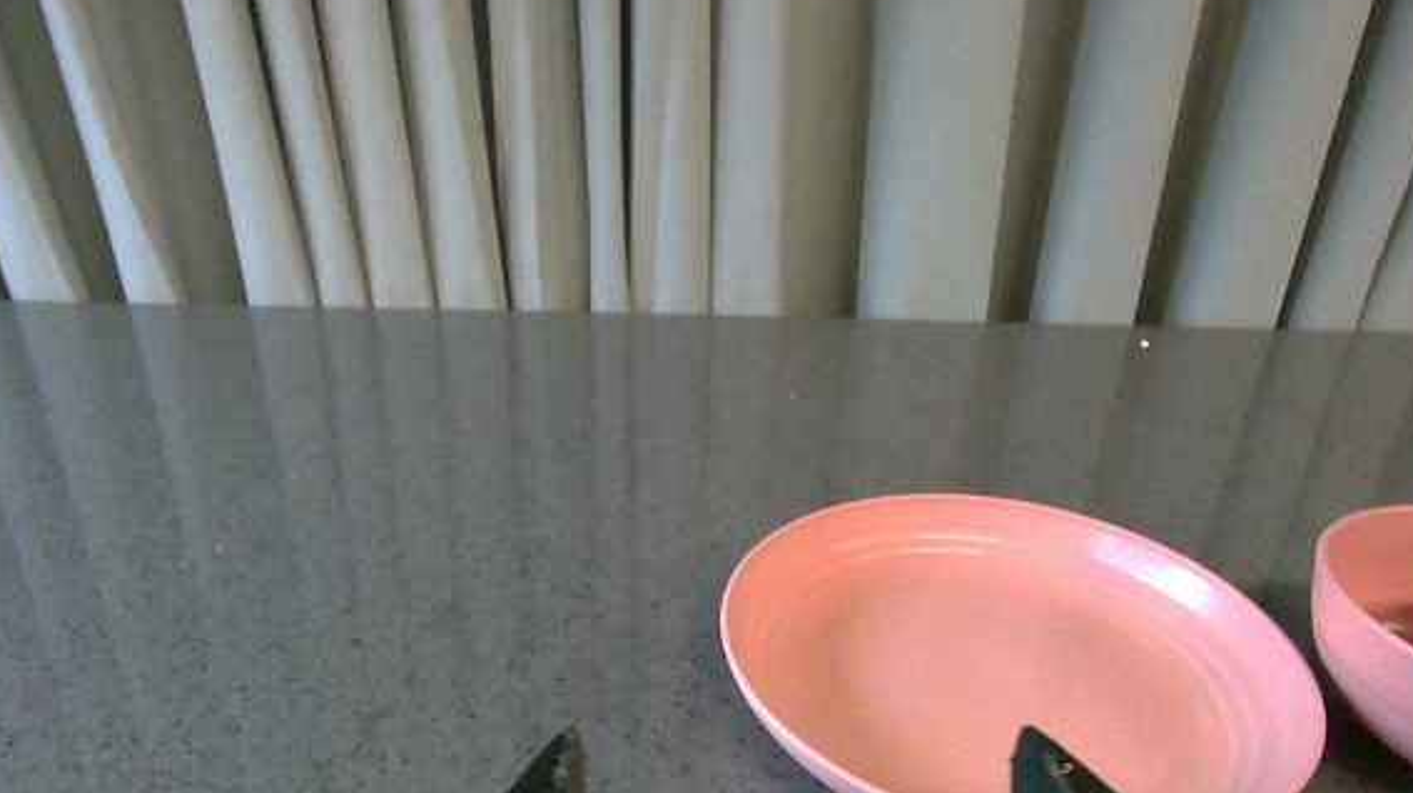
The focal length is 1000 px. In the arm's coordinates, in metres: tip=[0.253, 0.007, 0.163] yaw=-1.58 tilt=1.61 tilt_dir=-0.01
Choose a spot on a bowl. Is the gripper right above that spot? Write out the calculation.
Bowl: pixel (1391, 562)
Where the gripper would land: below the image
Gap right in the image ≈ 0.257 m
Gap up in the image ≈ 0.240 m
Image right, in the arm's axes = (cos(yaw), sin(yaw)) = (cos(-1.58), sin(-1.58)) = (-0.009, -1.000)
Image up, in the arm's axes = (-sin(yaw), cos(yaw)) = (1.000, -0.009)
Move = gap right * image right + gap up * image up = 0.257 * (-0.009, -1.000) + 0.240 * (1.000, -0.009) = (0.238, -0.259) m
Target = tip + move = (0.253, 0.007) + (0.238, -0.259) = (0.491, -0.252) m
Length of the move = sqrt(0.238^2 + (-0.259)^2) = 0.352 m
Lined up (within 0.02 m)? 0.352 >= 0.02, so no
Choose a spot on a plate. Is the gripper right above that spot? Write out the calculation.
Plate: pixel (908, 629)
Where the gripper would land: below the image
Gap right in the image ≈ 0.080 m
Gap up in the image ≈ 0.238 m
Image right, in the arm's axes = (cos(yaw), sin(yaw)) = (cos(-1.58), sin(-1.58)) = (-0.009, -1.000)
Image up, in the arm's axes = (-sin(yaw), cos(yaw)) = (1.000, -0.009)
Move = gap right * image right + gap up * image up = 0.080 * (-0.009, -1.000) + 0.238 * (1.000, -0.009) = (0.237, -0.082) m
Target = tip + move = (0.253, 0.007) + (0.237, -0.082) = (0.490, -0.075) m
Length of the move = sqrt(0.237^2 + (-0.082)^2) = 0.251 m
Lined up (within 0.02 m)? 0.251 >= 0.02, so no
